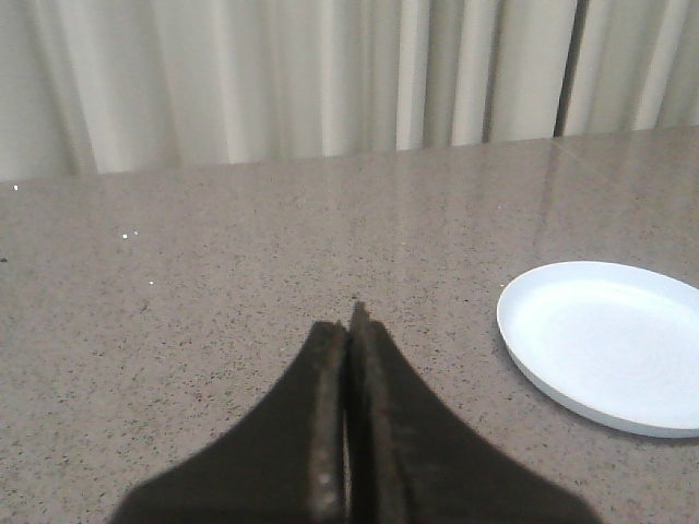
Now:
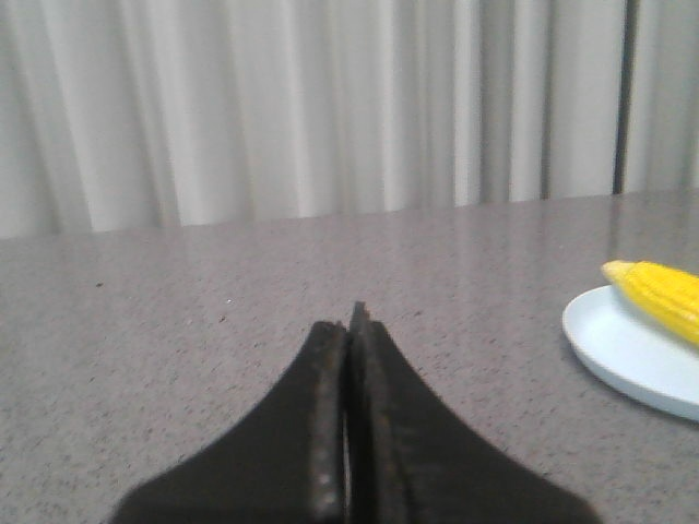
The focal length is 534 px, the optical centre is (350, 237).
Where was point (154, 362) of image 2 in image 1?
[67, 365]
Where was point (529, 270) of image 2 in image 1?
[466, 237]
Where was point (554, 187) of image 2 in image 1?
[496, 128]
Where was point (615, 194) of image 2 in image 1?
[555, 138]
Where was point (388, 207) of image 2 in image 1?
[326, 151]
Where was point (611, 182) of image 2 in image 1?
[552, 124]
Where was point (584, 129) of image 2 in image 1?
[531, 68]
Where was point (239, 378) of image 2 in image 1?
[161, 384]
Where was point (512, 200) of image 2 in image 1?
[454, 144]
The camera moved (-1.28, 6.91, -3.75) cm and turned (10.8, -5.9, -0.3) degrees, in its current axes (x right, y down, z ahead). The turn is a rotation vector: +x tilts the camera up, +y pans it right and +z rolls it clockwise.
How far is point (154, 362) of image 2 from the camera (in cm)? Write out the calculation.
In image 1: (67, 365)
Lens distortion: small
Without the rotation = (67, 365) rotated by (-10.8, 5.9, 0.3) degrees = (118, 467)
Parallax in y = 467 - 362 = 105 px
Pixels from centre = 467 - 237 = 230 px
Depth = (focal length * move down - pixels from centre * move ahead) / parallax = (534 * 6.91 - 230 * (-3.75)) / 105 = (3689.94 - (-862.5)) / 105 = 4552.44 / 105 = 43.4 cm
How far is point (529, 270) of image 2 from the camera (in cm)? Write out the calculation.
In image 1: (466, 237)
Lens distortion: small
Without the rotation = (466, 237) rotated by (-10.8, 5.9, 0.3) degrees = (528, 341)
Parallax in y = 341 - 270 = 71 px
Pixels from centre = 341 - 237 = 104 px
Depth = (focal length * move down - pixels from centre * move ahead) / parallax = (534 * 6.91 - 104 * (-3.75)) / 71 = (3689.94 - (-390)) / 71 = 4079.94 / 71 = 57.5 cm
